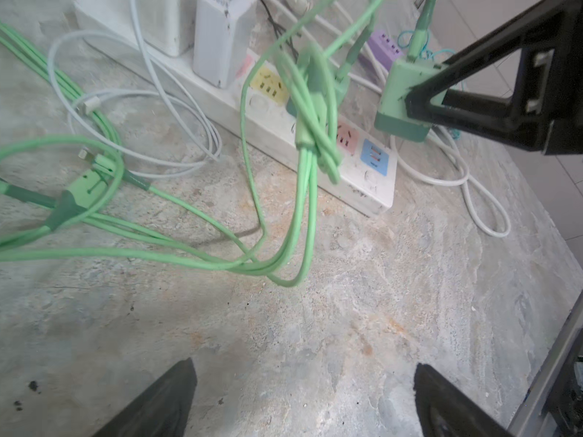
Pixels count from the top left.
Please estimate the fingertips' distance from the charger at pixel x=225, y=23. My estimate: 20.3 cm.
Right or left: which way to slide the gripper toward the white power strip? Should be right.
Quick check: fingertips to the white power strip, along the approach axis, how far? 19.4 cm from the fingertips.
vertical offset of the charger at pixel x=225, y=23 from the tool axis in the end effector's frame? It's 13.2 cm up in the gripper's frame.
